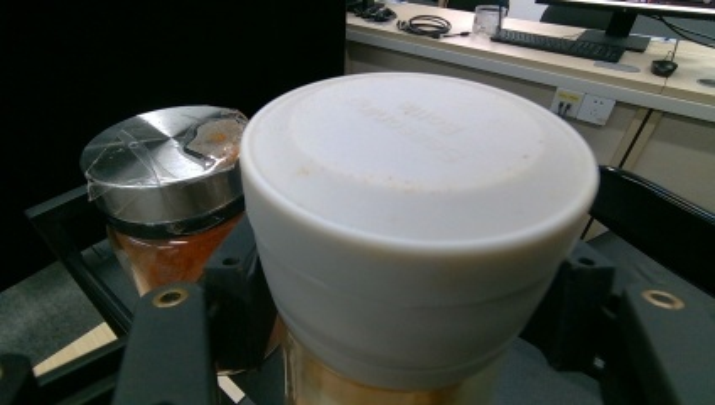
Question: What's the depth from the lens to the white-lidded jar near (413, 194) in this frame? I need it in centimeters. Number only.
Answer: 5

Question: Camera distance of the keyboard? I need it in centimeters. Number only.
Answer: 136

